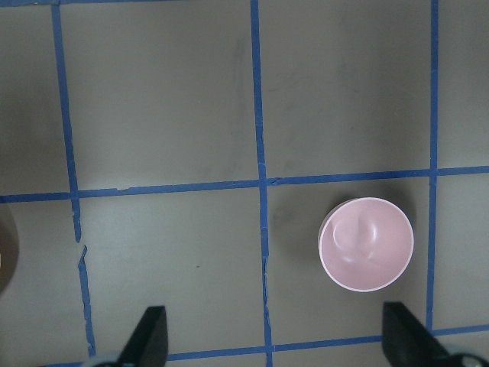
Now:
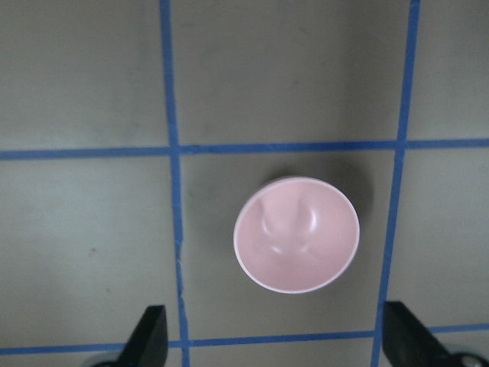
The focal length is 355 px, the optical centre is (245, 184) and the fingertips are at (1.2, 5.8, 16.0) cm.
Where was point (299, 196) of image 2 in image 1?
[360, 214]
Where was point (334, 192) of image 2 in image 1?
[391, 207]
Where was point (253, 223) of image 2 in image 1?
[328, 238]
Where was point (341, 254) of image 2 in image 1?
[400, 259]
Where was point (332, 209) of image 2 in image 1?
[389, 222]
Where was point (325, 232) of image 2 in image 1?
[384, 242]
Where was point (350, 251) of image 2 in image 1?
[407, 255]
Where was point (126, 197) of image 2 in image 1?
[225, 221]
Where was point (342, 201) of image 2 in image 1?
[398, 214]
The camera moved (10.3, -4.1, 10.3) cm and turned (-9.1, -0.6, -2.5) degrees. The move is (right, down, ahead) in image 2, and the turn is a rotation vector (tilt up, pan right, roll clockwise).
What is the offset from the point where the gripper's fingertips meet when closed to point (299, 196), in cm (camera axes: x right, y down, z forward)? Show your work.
In image 1: (360, 214)
Lens distortion: small
Without the rotation = (360, 214) rotated by (9.1, 0.6, 2.5) degrees = (364, 163)
Shift in x = 364 - 299 = 65 px
Pixels from centre = 364 - 245 = 119 px
Depth = (focal length * move right - pixels from centre * move ahead) / shift = (355 * 10.3 - 119 * 10.3) / 65 = (3656.5 - 1225.7) / 65 = 2430.8 / 65 = 37.4 cm
Right of the camera = (x - centre x) * depth / focal length = (299 - 245) * 37.4 / 355 = 5.7 cm
Down from the camera = (y - centre y) * depth / focal length = (196 - 184) * 37.4 / 355 = 1.3 cm
From the fingertips = (right, down, depth) - fingertips = (5.7, 1.3, 37.4) - (1.2, 5.8, 16.0) = (4.5, -4.5, 21.4) cm
Between the fingers? no
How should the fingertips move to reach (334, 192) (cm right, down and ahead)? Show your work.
In image 1: (391, 207)
Lens distortion: small
Without the rotation = (391, 207) rotated by (9.1, 0.6, 2.5) degrees = (396, 157)
Shift in x = 396 - 334 = 62 px
Pixels from centre = 396 - 245 = 151 px
Depth = (focal length * move right - pixels from centre * move ahead) / shift = (355 * 10.3 - 151 * 10.3) / 62 = (3656.5 - 1555.3) / 62 = 2101.2 / 62 = 33.9 cm
Right of the camera = (x - centre x) * depth / focal length = (334 - 245) * 33.9 / 355 = 8.5 cm
Down from the camera = (y - centre y) * depth / focal length = (192 - 184) * 33.9 / 355 = 0.8 cm
From the fingertips = (right, down, depth) - fingertips = (8.5, 0.8, 33.9) - (1.2, 5.8, 16.0) = (7.3, -5.0, 17.9) cm
Between the fingers? no
